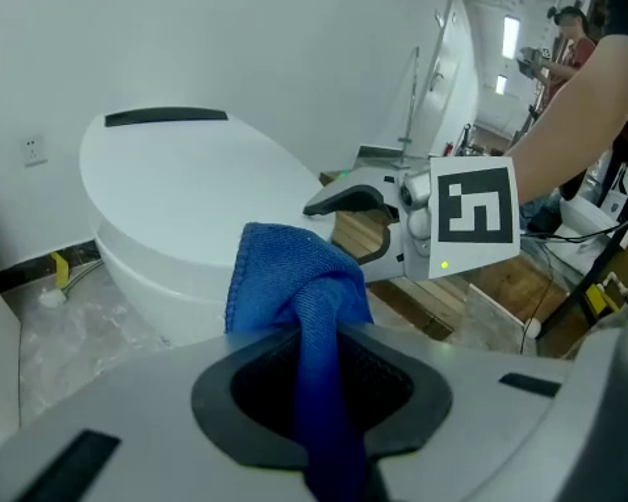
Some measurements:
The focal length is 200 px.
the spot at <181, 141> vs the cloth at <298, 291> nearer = cloth at <298, 291>
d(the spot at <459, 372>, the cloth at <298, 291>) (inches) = 3.1
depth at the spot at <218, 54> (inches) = 17.0
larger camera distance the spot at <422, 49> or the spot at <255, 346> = spot at <422, 49>
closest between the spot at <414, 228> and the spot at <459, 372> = spot at <459, 372>
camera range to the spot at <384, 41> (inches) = 30.8
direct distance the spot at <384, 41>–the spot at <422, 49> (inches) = 25.7
